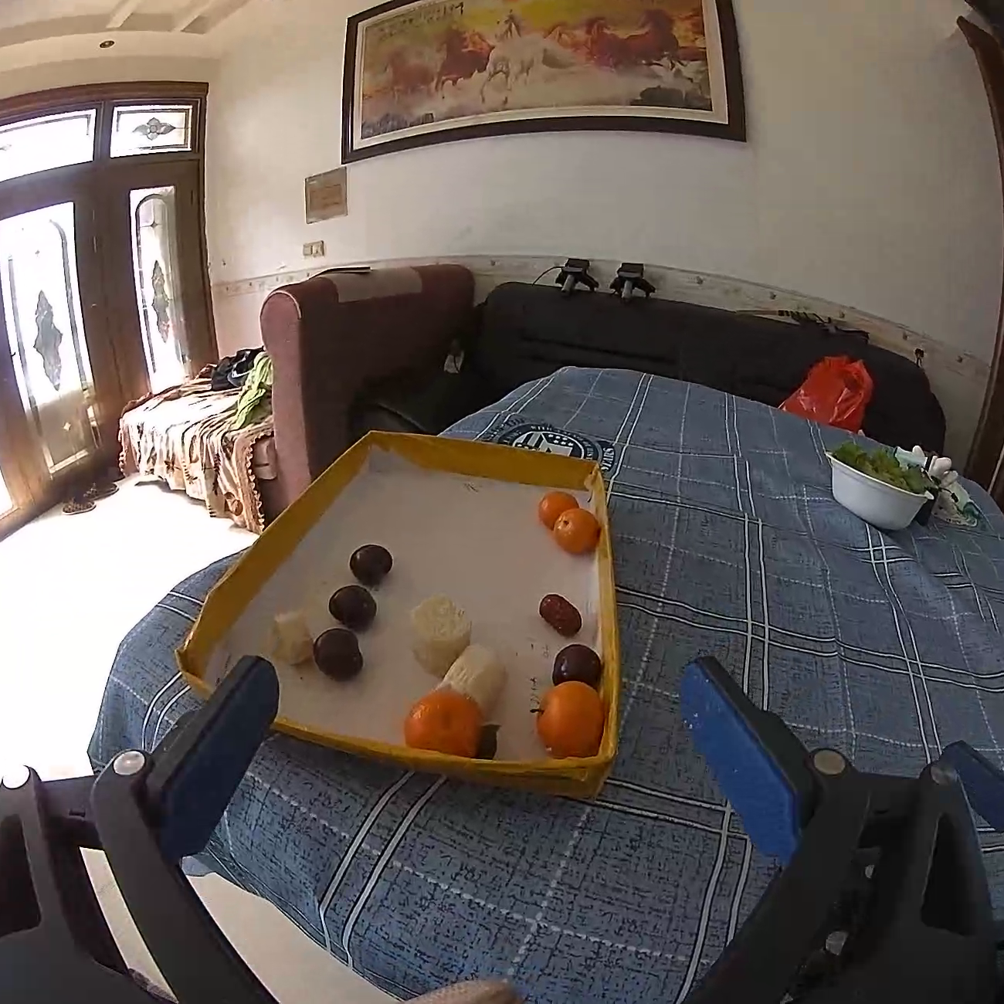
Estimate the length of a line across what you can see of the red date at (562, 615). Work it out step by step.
Physical size ≈ 3.1 cm
Endpoints: (542, 599), (579, 630)
Apparent size = √((579 - 542)² + (630 - 599)²) = 48 px
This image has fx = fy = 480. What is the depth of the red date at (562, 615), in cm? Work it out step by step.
Distance = focal length · physical size / apparent size = 480 · 3.1 / 48 = 31.0 cm
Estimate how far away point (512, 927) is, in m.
0.138
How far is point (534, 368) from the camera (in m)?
1.675
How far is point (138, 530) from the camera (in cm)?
174.9
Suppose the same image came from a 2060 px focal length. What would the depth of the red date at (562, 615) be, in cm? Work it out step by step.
Distance = focal length · physical size / apparent size = 2060 · 3.1 / 48 = 133.0 cm
